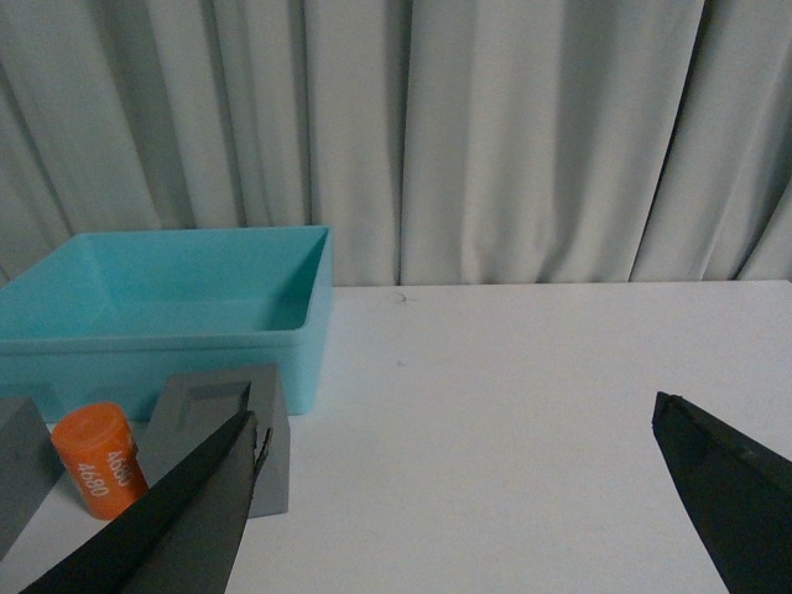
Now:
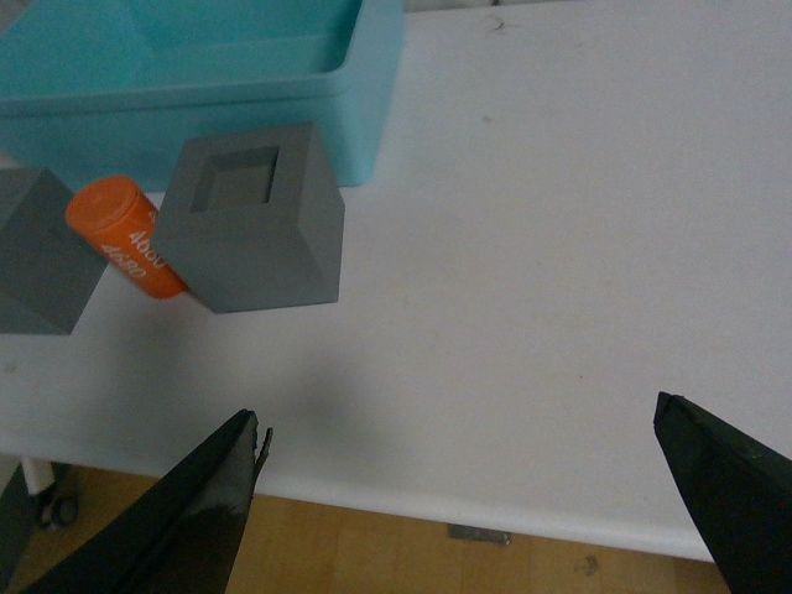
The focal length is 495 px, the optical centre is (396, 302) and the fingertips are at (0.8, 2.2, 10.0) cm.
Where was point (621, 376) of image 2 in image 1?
[526, 556]
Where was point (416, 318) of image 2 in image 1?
[357, 522]
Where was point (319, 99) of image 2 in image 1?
[283, 348]
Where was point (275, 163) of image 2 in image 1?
[244, 394]
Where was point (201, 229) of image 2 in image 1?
[179, 447]
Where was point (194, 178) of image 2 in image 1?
[178, 405]
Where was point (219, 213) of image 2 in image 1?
[193, 433]
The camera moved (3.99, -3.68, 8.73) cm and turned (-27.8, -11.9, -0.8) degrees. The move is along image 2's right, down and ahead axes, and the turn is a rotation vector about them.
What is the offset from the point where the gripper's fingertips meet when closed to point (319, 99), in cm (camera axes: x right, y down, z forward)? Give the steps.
Same point in image 1: (283, 348)
Lens distortion: small
Corrected for the turn = (283, 348) rotated by (27.8, 11.9, 0.8) degrees = (386, 97)
Disparity in x = 386 - 319 = 67 px
Pixels from centre = 386 - 396 = -10 px
Depth = (focal length × move right - pixels from centre × move ahead) / disparity = (495 × 3.99 - (-10) × 8.73) / 67 = (1975.05 - (-87.3)) / 67 = 2062.35 / 67 = 30.8 cm
Right of the camera = (x - centre x) × depth / focal length = (319 - 396) × 30.8 / 495 = -4.8 cm
Down from the camera = (y - centre y) × depth / focal length = (99 - 302) × 30.8 / 495 = -12.6 cm
Offset = (right, down, depth) - fingertips = (-4.8, -12.6, 30.8) - (0.8, 2.2, 10.0) = (-5.6, -14.8, 20.8) cm
Would the fingertips close on that exact spot? no
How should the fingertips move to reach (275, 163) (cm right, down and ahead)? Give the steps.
Same point in image 1: (244, 394)
Lens distortion: small
Corrected for the turn = (244, 394) rotated by (27.8, 11.9, 0.8) degrees = (351, 147)
Disparity in x = 351 - 275 = 76 px
Pixels from centre = 351 - 396 = -45 px
Depth = (focal length × move right - pixels from centre × move ahead) / disparity = (495 × 3.99 - (-45) × 8.73) / 76 = (1975.05 - (-392.85)) / 76 = 2367.9 / 76 = 31.2 cm
Right of the camera = (x - centre x) × depth / focal length = (275 - 396) × 31.2 / 495 = -7.6 cm
Down from the camera = (y - centre y) × depth / focal length = (163 - 302) × 31.2 / 495 = -8.8 cm
Offset = (right, down, depth) - fingertips = (-7.6, -8.8, 31.2) - (0.8, 2.2, 10.0) = (-8.4, -11.0, 21.2) cm
Would the fingertips close on that exact spot? no
